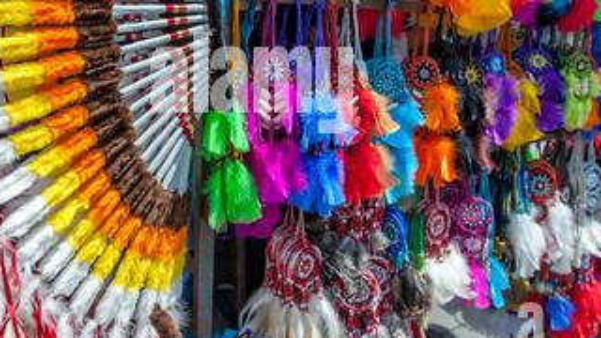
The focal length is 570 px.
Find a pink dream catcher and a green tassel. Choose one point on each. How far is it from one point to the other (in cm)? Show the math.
Pink dream catcher: at (273, 128), depth ~ 70.5 cm
Green tassel: at (216, 198), depth ~ 66.7 cm
Gap in the image plane ~ 10.4 cm
Depth gap = 70.5 - 66.7 = 3.8 cm
Distance = sqrt(gap in the image plane**2 + depth gap**2) = sqrt(10.4**2 + 3.8**2) = 11.1 cm
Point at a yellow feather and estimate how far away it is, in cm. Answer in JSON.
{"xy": [487, 2], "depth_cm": 79.2}
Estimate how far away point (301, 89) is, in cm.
72.0
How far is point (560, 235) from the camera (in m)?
0.997
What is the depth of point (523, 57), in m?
0.974
